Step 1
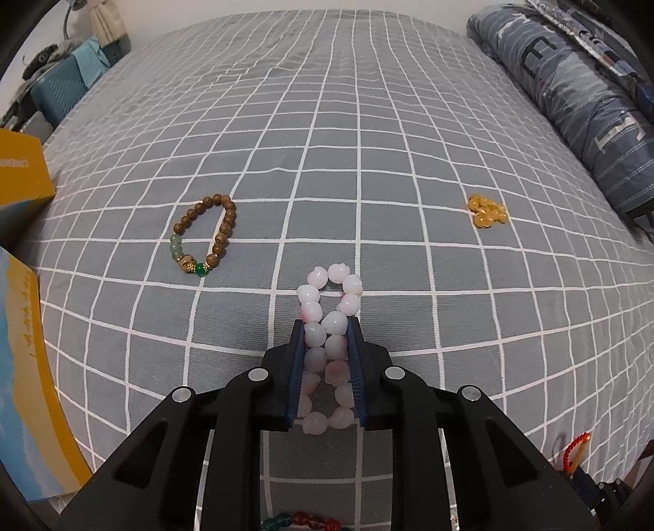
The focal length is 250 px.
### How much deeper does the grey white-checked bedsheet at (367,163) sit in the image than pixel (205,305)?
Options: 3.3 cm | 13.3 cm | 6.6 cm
6.6 cm

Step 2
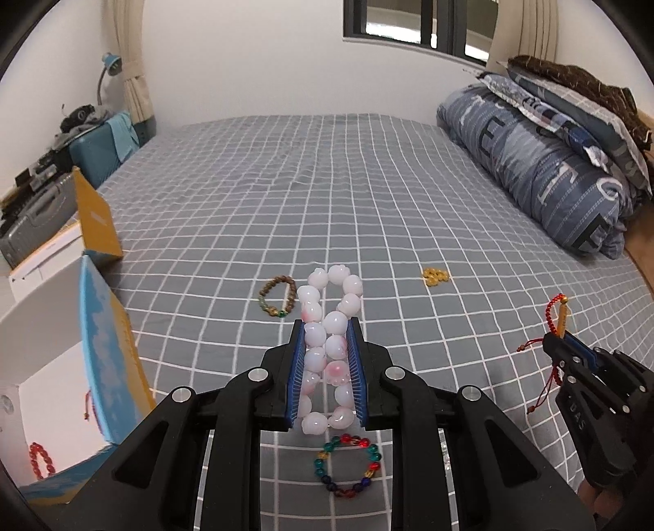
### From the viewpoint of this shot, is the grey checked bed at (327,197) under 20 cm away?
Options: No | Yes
No

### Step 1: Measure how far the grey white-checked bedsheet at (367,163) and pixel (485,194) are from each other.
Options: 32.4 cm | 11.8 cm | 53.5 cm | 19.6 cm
11.8 cm

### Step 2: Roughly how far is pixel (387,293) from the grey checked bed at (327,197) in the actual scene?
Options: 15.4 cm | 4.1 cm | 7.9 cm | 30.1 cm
30.1 cm

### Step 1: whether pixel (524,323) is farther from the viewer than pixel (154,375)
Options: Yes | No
Yes

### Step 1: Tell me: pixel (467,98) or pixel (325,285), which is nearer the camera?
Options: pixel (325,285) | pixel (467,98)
pixel (325,285)

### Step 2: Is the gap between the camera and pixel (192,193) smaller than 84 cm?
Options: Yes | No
Yes

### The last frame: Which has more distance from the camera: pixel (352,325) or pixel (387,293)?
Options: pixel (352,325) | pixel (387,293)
pixel (387,293)

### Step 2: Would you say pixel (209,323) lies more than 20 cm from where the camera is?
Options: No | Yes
Yes

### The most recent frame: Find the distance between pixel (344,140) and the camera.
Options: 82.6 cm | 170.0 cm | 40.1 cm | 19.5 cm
82.6 cm

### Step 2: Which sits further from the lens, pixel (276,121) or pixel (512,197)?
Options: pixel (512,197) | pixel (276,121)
pixel (276,121)

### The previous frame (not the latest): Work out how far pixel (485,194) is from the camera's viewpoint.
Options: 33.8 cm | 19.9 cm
19.9 cm

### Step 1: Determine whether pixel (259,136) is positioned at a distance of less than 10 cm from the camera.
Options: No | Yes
No

